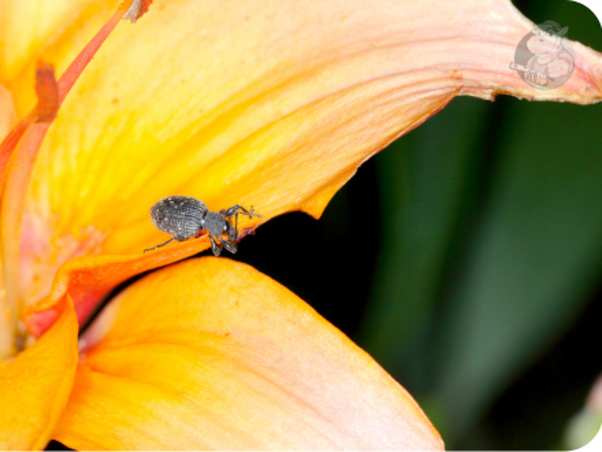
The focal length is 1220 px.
### Estimate the physical length of the weevil at [197, 221] from the picture. Answer in centimetres. Reply in plain English.
The longest side of the weevil at [197, 221] is approximately 1.2 cm.

### How wide is the weevil at [197, 221], so I know how far to open the claw (centimetres)? Reply in plain English.
A gripper closing on the weevil at [197, 221] needs an opening of about 0.4 cm.

### How far into the scene is the weevil at [197, 221], counting from the camera (centimetres)? Reply in plain English.
The weevil at [197, 221] has a depth from the camera of 13.8 cm.

